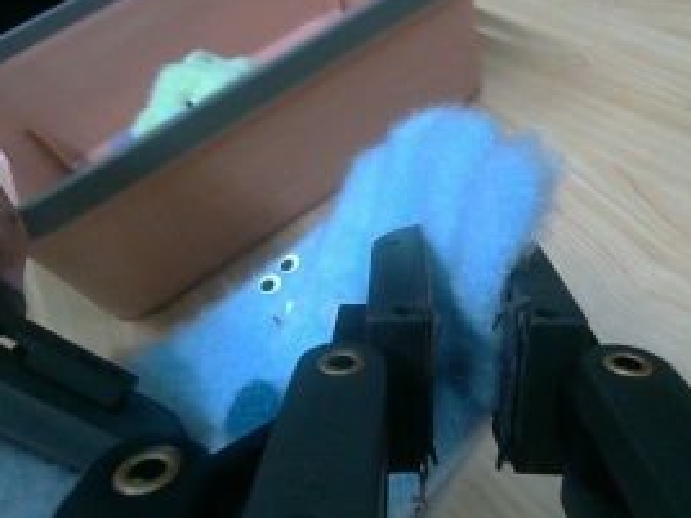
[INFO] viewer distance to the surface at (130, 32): 0.376 meters
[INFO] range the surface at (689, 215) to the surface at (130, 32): 0.349 meters
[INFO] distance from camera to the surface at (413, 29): 0.264 meters
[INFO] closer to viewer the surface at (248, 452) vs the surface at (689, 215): the surface at (248, 452)
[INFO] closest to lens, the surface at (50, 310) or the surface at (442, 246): the surface at (442, 246)
